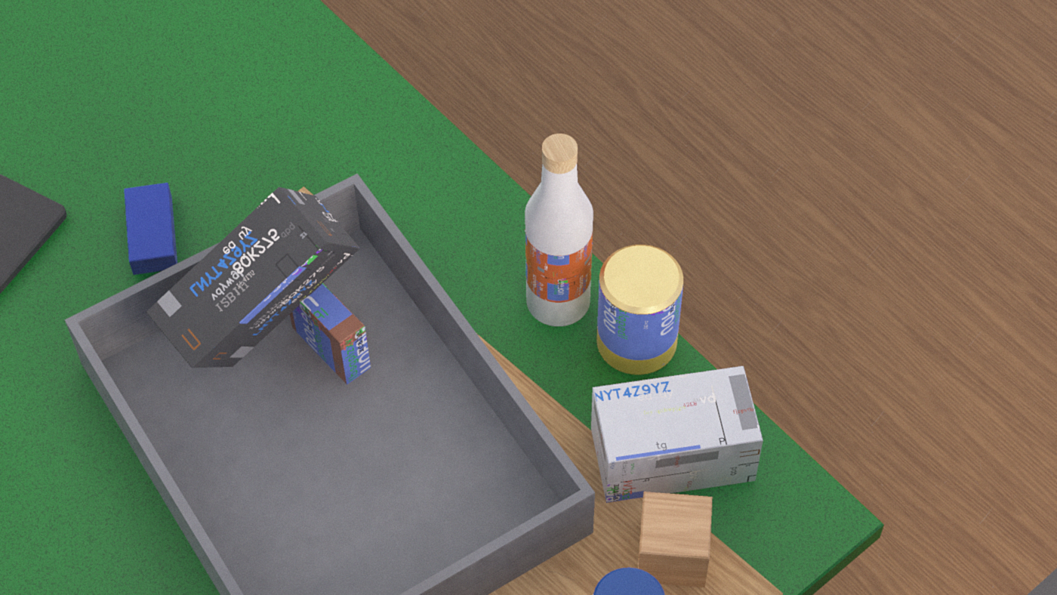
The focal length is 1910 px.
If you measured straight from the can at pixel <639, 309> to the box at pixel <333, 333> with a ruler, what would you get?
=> 0.9 ft
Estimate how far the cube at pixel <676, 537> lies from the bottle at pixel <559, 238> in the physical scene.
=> 0.9 ft
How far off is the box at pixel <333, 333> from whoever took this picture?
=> 5.6 ft
